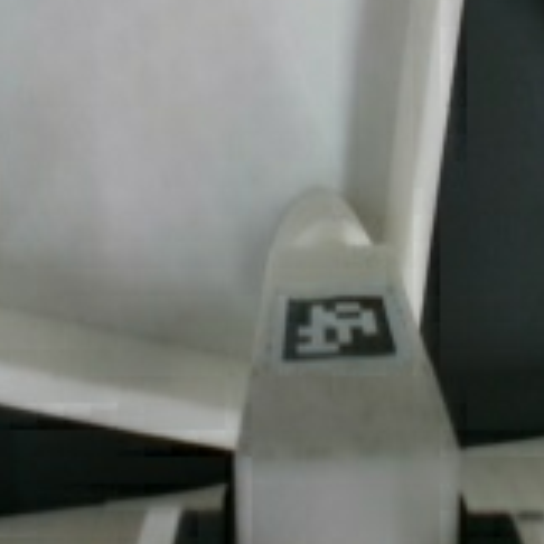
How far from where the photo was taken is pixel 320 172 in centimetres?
16.7

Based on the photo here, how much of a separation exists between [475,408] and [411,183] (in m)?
0.052

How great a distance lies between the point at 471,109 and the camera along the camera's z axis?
0.166m

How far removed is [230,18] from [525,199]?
10.2 cm

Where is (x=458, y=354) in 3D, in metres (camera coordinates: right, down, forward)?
(0.064, 0.016, 0.178)

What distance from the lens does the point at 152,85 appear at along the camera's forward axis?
0.533ft

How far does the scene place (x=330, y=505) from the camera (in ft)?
0.222

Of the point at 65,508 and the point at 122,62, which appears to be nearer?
the point at 122,62

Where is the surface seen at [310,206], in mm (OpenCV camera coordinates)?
(12, -11, 164)

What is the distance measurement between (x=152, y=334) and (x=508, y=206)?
0.390 ft

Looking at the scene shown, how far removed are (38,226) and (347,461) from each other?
131mm

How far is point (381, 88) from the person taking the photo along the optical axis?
16.4 centimetres

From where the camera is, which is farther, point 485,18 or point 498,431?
point 498,431

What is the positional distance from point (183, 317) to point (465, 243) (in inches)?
3.69

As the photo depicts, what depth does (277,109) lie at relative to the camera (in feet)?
0.538

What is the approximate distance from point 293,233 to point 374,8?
0.151ft

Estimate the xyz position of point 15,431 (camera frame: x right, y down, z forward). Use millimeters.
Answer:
(-82, 29, 178)

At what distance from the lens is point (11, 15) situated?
159 mm

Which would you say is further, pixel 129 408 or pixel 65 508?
pixel 65 508

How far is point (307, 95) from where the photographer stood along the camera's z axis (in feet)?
0.537

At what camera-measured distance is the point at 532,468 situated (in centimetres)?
17.2
